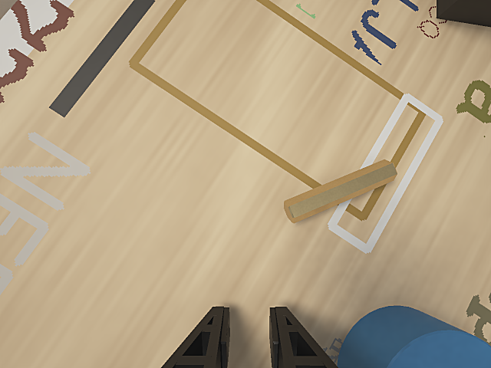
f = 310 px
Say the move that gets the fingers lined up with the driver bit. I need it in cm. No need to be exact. Translate 4 centimeters to the right and 4 centimeters up.
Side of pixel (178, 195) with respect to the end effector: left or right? Left!
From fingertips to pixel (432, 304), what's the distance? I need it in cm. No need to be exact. Around 8 centimeters to pixel (432, 304).
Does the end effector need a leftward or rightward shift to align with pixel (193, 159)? Left, no doubt.
